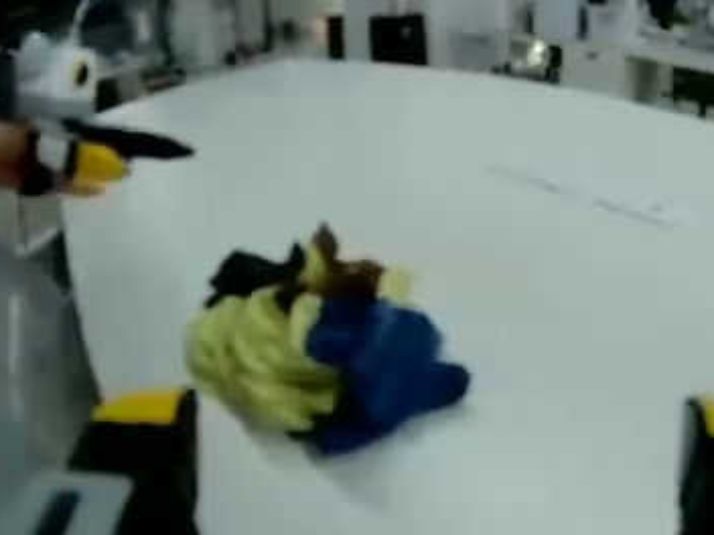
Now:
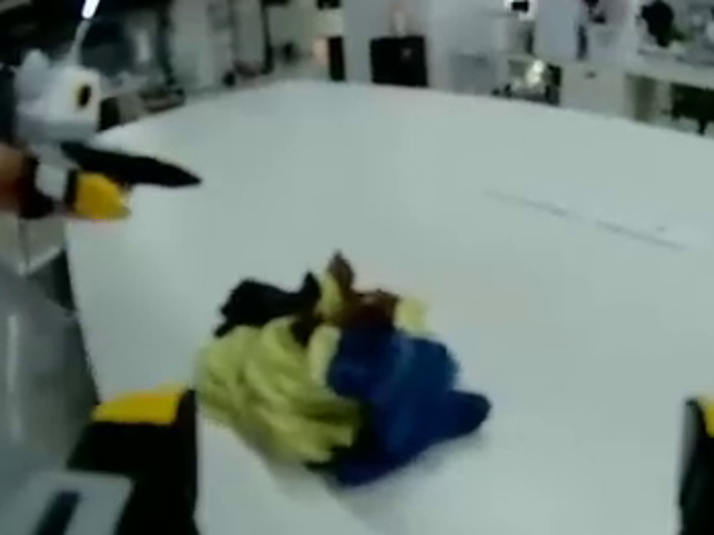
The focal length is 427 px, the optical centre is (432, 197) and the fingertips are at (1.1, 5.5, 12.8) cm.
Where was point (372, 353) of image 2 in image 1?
[354, 321]
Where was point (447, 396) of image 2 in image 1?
[431, 367]
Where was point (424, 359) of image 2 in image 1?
[407, 329]
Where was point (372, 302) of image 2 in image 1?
[355, 272]
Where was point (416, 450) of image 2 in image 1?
[399, 420]
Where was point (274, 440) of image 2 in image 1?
[257, 408]
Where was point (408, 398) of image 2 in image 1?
[391, 367]
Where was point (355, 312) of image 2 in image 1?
[338, 281]
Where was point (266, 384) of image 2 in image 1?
[251, 353]
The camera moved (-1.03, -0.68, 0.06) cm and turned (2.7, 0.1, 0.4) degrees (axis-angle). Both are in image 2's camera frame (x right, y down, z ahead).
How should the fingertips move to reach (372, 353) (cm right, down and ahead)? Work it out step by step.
Same point in image 1: (354, 321)
Lens distortion: small
Without the rotation = (354, 321) rotated by (-2.7, -0.1, -0.4) degrees = (353, 344)
Parallax in x = 353 - 372 = -19 px
Pixels from centre = 353 - 432 = -79 px
Depth = (focal length × move right - pixels from centre × move ahead) / parallax = (427 × (-1.03) - (-79) × 0.06) / (-19) = (-439.81 - (-4.74)) / (-19) = -435.07 / (-19) = 22.9 cm
Right of the camera ≈ -3.4 cm
Down from the camera ≈ 8.9 cm
Offset = (right, down, depth) - fingertips = (-3.4, 8.9, 22.9) - (1.1, 5.5, 12.8) = (-4.5, 3.4, 10.1) cm
Between the fingers? no
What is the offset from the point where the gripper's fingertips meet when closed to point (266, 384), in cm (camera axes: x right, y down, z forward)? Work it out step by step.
Same point in image 1: (251, 353)
Lens distortion: noticeable, but triangulation still works here
Without the rotation = (251, 353) rotated by (-2.7, -0.1, -0.4) degrees = (248, 378)
Parallax in x = 248 - 266 = -18 px
Pixels from centre = 248 - 432 = -184 px
Depth = (focal length × move right - pixels from centre × move ahead) / parallax = (427 × (-1.03) - (-184) × 0.06) / (-18) = (-439.81 - (-11.04)) / (-18) = -428.77 / (-18) = 23.8 cm
Right of the camera ≈ -10.5 cm
Down from the camera ≈ 11.9 cm
Offset = (right, down, depth) - fingertips = (-10.5, 11.9, 23.8) - (1.1, 5.5, 12.8) = (-11.6, 6.4, 11.0) cm
Between the fingers? no
